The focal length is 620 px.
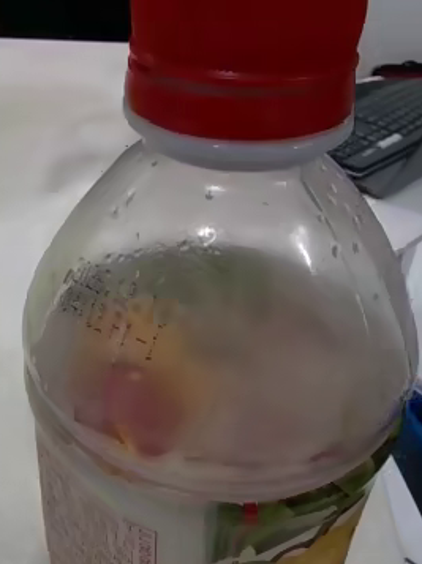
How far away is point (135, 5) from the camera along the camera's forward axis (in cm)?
7.4

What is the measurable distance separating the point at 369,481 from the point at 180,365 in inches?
1.48

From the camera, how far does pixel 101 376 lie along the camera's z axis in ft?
0.283

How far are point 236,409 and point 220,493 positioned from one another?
0.013 meters

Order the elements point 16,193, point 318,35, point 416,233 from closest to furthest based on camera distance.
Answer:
point 318,35
point 16,193
point 416,233

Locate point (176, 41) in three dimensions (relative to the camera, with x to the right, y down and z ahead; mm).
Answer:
(-4, -28, 71)

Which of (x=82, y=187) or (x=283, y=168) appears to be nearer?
(x=283, y=168)

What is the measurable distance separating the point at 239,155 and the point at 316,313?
23 mm

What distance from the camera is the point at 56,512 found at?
0.118 m

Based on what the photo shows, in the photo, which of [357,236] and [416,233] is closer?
[357,236]

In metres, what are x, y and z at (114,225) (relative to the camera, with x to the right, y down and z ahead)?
(-0.014, -0.008, 0.087)

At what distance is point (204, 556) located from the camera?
0.321ft

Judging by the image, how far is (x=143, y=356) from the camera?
0.084m

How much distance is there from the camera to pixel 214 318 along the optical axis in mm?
82

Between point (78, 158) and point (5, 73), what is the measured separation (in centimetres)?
23.5

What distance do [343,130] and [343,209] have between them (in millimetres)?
11

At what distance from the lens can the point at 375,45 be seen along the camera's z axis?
2.512 meters

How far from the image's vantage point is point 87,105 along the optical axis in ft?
1.904

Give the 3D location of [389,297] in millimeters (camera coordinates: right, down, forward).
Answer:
(26, 2, 94)

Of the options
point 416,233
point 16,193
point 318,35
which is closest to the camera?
point 318,35

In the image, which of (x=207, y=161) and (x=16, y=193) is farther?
(x=16, y=193)

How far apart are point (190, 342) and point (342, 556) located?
0.187ft

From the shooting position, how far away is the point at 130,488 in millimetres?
91
